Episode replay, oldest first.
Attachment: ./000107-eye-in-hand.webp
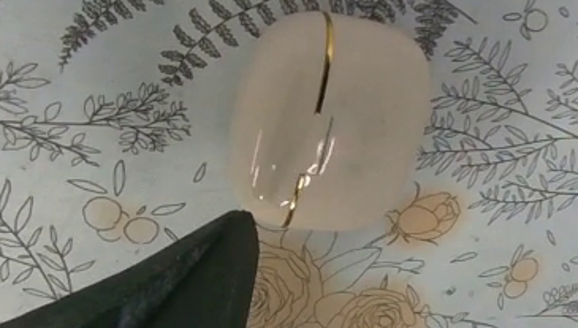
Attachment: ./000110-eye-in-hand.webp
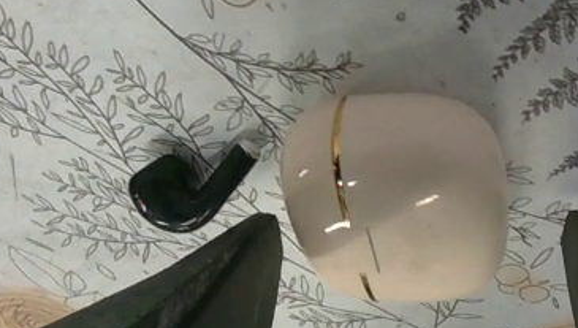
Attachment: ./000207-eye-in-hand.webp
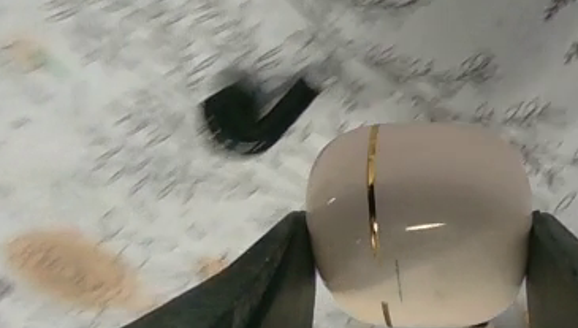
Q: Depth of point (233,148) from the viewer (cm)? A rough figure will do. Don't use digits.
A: Seventeen centimetres.
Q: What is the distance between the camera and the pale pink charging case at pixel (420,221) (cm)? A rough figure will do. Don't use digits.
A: Twelve centimetres.
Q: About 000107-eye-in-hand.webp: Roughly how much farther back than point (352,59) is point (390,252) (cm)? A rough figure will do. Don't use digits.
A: Six centimetres.
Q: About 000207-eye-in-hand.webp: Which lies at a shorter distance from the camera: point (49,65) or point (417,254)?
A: Point (417,254).
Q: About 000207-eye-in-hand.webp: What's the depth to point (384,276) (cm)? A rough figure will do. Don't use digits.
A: Thirteen centimetres.
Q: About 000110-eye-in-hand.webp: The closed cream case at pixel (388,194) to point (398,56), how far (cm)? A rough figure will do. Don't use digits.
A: Three centimetres.
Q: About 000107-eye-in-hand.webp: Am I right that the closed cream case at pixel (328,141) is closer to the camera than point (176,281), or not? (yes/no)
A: No.
